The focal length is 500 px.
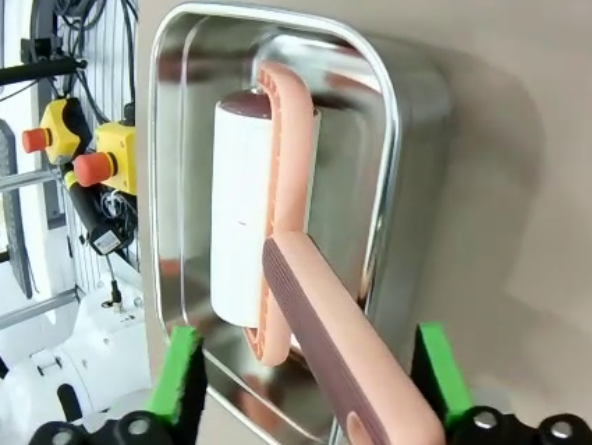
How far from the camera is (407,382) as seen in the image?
0.124 m

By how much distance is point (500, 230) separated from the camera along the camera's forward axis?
0.181m

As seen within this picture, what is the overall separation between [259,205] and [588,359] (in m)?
0.143

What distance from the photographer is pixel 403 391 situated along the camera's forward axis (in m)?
0.120

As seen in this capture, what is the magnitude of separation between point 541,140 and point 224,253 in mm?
139

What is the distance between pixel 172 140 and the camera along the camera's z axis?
23.3 cm

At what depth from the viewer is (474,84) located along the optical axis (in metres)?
0.173

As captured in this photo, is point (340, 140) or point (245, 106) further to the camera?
point (340, 140)

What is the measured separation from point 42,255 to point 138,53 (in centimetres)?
76.4

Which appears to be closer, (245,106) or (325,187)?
(245,106)

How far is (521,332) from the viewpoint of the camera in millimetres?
183

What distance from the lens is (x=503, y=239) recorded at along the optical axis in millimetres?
181

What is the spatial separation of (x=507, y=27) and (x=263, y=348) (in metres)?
0.166

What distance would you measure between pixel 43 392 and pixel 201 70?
0.543 m

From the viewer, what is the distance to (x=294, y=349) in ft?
0.853

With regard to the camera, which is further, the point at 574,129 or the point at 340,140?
the point at 340,140

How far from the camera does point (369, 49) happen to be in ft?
0.440

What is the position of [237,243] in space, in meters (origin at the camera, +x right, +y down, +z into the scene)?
(-0.025, 0.009, 0.216)

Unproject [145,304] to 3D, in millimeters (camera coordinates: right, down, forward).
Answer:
(-127, 69, 412)

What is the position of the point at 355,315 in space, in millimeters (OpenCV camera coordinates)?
(18, 28, 149)

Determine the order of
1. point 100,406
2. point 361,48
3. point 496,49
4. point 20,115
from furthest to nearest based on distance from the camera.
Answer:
point 20,115, point 100,406, point 496,49, point 361,48

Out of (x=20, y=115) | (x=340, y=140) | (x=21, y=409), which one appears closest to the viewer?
(x=340, y=140)

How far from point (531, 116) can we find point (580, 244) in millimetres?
49
